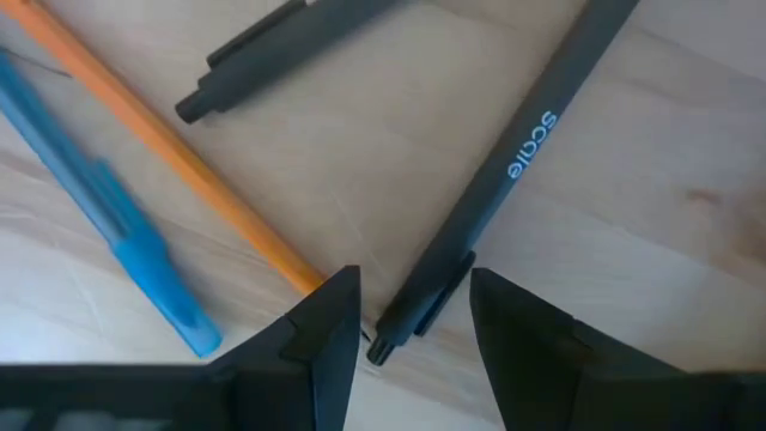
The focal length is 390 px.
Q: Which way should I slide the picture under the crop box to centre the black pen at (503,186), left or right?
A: left
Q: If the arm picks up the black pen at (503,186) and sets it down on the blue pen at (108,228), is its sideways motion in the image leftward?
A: yes
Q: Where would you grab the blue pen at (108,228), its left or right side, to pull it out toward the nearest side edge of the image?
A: left
